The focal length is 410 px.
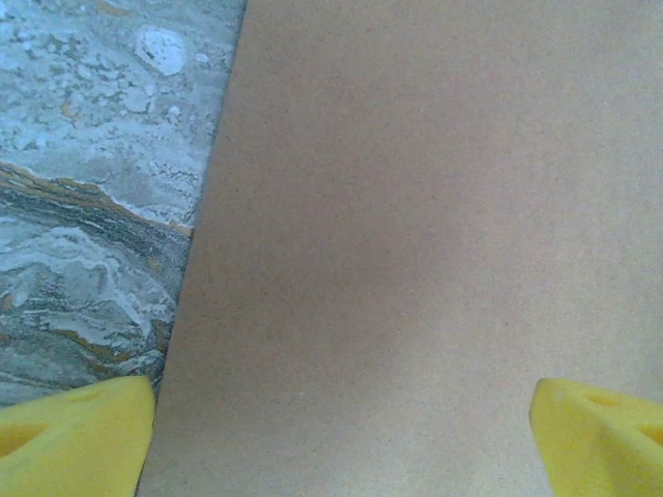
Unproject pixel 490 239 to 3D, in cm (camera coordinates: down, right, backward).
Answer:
(-0.3, 5.3, -13.9)

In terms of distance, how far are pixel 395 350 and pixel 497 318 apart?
0.044 metres

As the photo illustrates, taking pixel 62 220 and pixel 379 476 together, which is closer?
pixel 62 220

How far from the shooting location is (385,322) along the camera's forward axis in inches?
4.83

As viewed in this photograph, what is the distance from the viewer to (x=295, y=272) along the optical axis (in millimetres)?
109

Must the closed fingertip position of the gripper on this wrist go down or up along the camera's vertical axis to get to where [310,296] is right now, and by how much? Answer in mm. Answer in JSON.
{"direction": "up", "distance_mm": 22}

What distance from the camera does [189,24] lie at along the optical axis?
93 mm

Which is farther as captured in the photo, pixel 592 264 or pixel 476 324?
pixel 592 264

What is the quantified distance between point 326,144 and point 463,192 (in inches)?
1.99

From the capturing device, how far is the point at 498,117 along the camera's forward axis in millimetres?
138

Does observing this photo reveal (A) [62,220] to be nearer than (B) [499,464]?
Yes

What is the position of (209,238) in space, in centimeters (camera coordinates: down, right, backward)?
(-0.3, -3.0, -9.8)

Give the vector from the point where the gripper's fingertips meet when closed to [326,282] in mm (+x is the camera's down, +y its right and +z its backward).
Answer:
(-26, -4, -20)

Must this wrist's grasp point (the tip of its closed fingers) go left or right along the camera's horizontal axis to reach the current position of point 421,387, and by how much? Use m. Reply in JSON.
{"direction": "right", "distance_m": 0.026}

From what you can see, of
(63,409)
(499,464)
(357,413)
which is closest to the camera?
(63,409)

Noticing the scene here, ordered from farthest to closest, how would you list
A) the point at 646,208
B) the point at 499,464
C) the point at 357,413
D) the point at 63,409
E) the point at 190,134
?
the point at 646,208, the point at 499,464, the point at 357,413, the point at 190,134, the point at 63,409

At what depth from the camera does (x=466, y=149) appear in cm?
13.3

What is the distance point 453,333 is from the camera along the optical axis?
0.135 meters

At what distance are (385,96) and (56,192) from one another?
0.284 feet

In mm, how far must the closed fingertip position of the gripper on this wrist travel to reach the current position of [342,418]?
29

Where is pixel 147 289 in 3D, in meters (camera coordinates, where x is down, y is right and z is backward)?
(0.009, -0.043, -0.093)

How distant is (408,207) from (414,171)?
0.011 m

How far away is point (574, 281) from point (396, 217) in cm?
8.9

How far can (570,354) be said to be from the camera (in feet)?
0.534

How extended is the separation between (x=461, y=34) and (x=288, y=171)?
0.075 m

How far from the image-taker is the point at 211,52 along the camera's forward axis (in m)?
0.095

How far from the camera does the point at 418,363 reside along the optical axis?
0.129 metres
